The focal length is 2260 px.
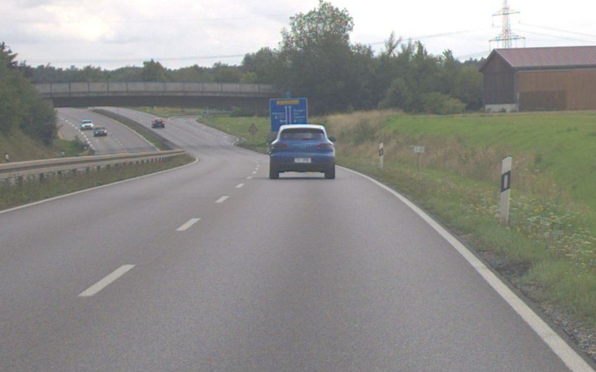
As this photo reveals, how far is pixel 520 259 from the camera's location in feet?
79.6

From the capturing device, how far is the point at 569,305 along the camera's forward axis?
18631 mm

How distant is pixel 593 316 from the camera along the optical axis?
17.5 m

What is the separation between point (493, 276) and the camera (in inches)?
838

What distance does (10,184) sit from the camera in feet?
145
